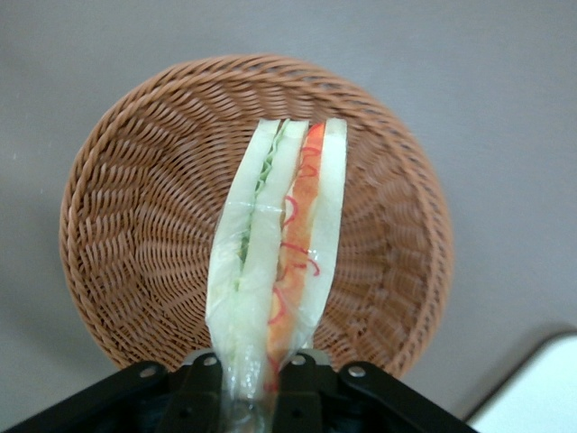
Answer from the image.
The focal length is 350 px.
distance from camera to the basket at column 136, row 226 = 12.0in
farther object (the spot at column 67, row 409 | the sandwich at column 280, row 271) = the sandwich at column 280, row 271
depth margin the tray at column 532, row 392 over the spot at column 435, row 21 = 2.5in
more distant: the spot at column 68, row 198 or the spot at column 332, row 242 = the spot at column 68, row 198
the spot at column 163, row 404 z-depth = 4.1in
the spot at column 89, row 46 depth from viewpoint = 11.2in
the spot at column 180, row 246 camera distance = 11.9in
